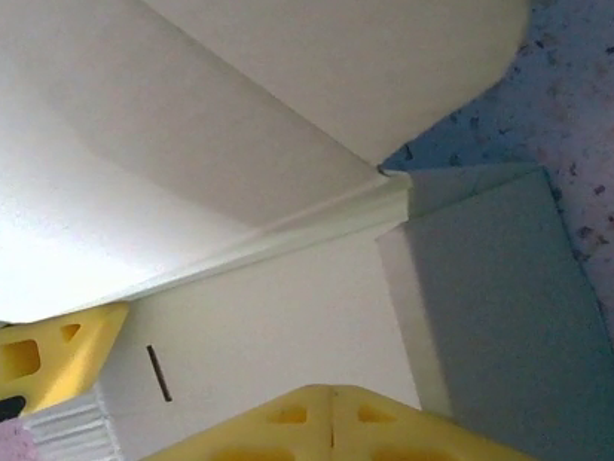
Pixel <5, 228> has a depth from the camera of 10.8 cm.
Pixel <271, 354> has a depth from the camera of 16.1 cm.
Pixel <37, 397> has a depth from the camera of 17.2 cm.
Pixel <110, 146> has a depth from the camera of 7.9 cm.
Pixel <88, 165> has a depth from the camera of 8.4 cm.
Pixel <607, 400> has a depth from the camera of 9.8 cm.
The z-distance from the camera to pixel <52, 362> is 17.3 cm.
